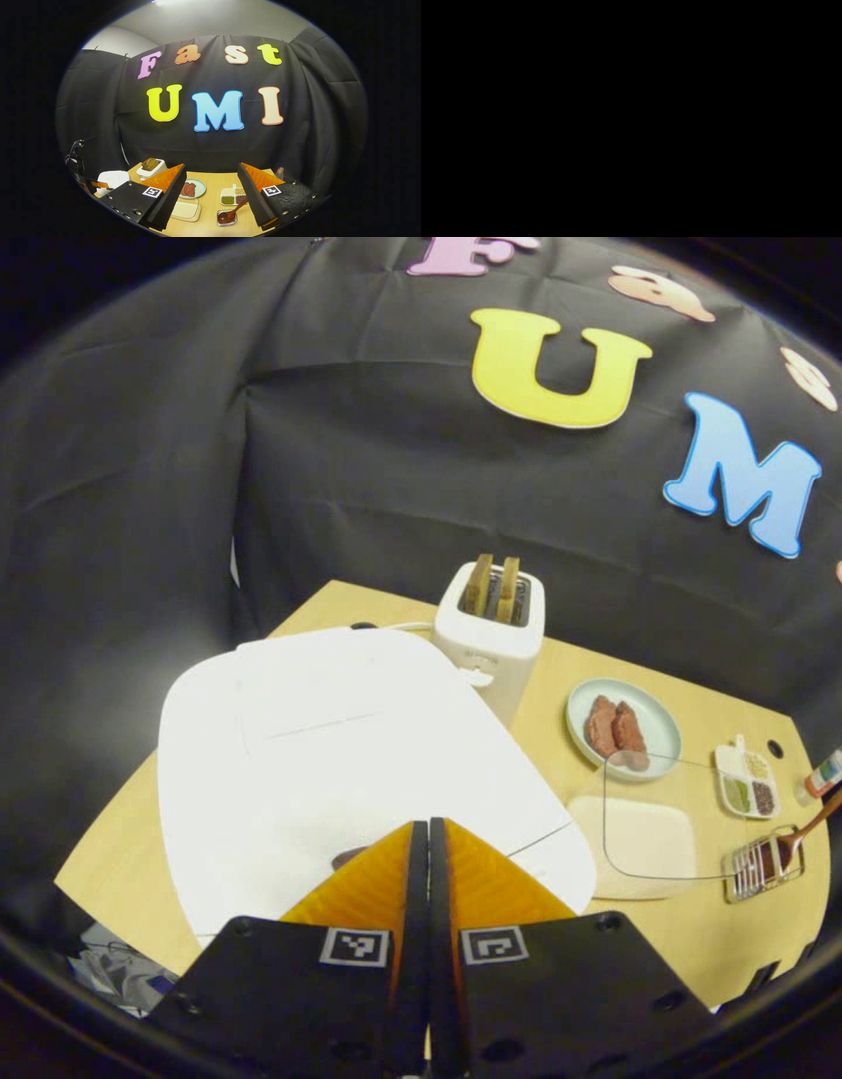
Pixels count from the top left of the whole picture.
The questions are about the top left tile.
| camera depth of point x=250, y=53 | 0.64 m. |
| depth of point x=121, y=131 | 0.69 m. |
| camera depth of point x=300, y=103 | 0.59 m. |
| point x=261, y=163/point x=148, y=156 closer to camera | Point x=261, y=163. |
